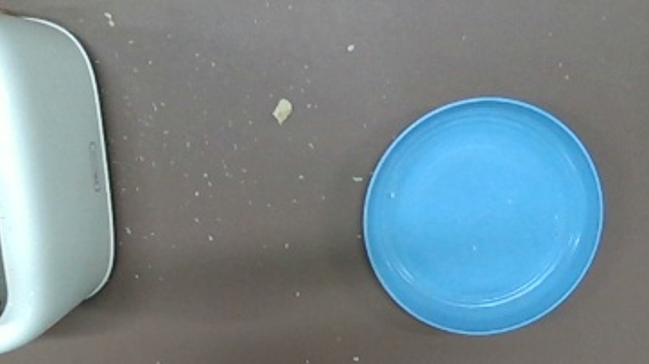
(1) I'm wondering whether the plate near (486, 196) is less wide than 0.3 metres. (Y/N)
Solution: Y
(2) Let me know the depth of the plate near (486, 196).
Solution: From the lens, the plate near (486, 196) is about 0.586 metres away.
